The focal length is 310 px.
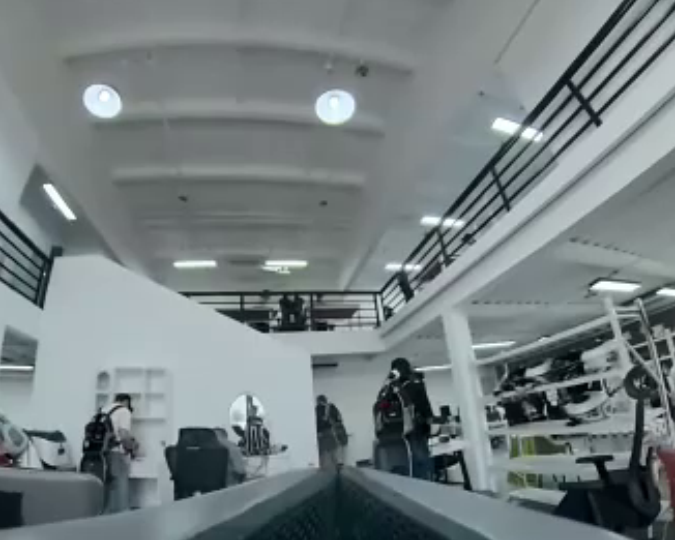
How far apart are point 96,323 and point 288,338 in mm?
3165

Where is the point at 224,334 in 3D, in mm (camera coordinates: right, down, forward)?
(-1500, 824, 3946)

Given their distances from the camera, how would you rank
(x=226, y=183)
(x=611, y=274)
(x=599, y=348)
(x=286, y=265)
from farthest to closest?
1. (x=286, y=265)
2. (x=226, y=183)
3. (x=611, y=274)
4. (x=599, y=348)

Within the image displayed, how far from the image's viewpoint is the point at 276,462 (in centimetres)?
307.5

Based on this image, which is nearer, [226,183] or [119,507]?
[119,507]

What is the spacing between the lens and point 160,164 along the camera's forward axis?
584.0cm

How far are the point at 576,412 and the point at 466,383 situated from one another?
4.481 feet

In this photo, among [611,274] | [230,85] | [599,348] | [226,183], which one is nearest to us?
[599,348]

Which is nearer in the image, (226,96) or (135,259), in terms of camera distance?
(226,96)

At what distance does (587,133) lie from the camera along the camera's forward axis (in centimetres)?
219.5

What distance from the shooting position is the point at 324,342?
5734 mm

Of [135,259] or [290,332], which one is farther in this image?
[135,259]

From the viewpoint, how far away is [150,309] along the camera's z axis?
382.6cm

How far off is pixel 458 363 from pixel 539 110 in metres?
2.913

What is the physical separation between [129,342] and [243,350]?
4.976 feet

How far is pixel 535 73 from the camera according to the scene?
2769 millimetres

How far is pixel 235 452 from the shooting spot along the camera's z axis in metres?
2.202

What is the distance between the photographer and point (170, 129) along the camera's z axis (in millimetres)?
5253

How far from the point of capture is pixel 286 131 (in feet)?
18.747

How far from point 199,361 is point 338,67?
487.1 cm

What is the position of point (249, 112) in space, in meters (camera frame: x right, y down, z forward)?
(-1.513, -2.762, 5.187)

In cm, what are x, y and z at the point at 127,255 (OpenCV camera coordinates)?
(-516.4, -48.4, 696.4)

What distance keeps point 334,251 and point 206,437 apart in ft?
23.512
